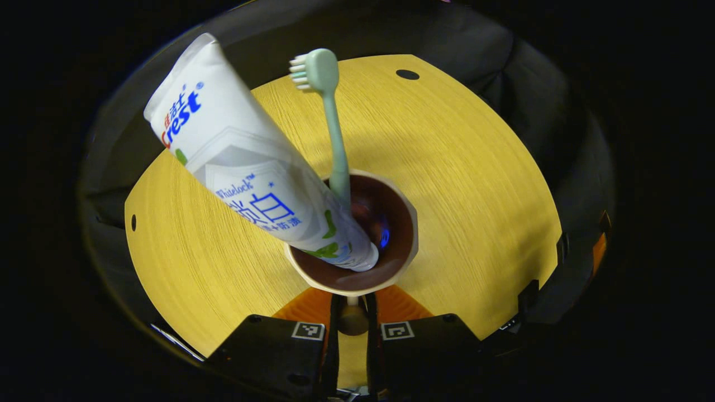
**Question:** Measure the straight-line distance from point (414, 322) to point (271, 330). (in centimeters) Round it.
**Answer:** 7 cm

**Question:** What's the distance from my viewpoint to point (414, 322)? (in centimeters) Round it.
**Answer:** 7 cm

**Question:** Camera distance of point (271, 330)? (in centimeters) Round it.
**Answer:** 6 cm

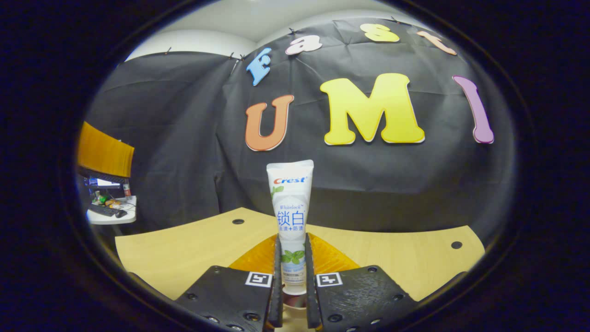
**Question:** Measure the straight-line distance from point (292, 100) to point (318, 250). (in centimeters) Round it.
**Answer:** 83 cm

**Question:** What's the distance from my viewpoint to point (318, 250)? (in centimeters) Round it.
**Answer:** 10 cm

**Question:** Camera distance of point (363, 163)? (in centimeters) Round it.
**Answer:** 55 cm

